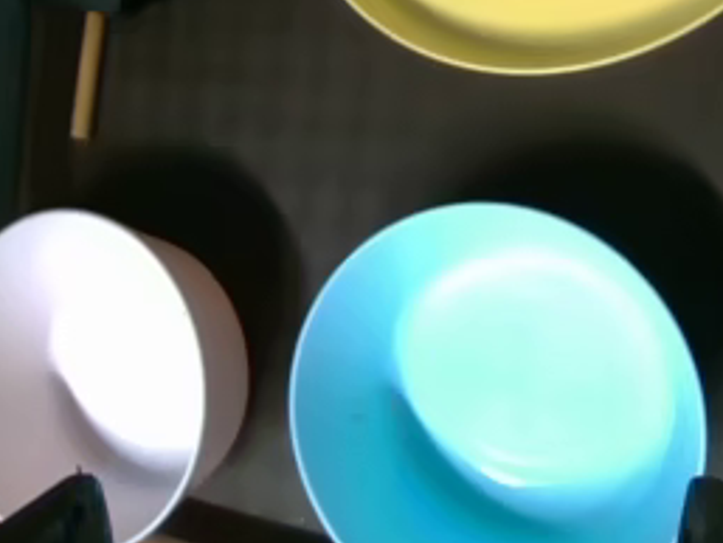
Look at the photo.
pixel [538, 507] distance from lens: 11.4 in
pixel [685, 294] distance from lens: 10.8 in
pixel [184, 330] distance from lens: 11.6 in
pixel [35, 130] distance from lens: 15.0 in
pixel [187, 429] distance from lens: 13.8 in
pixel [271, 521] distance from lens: 13.4 in
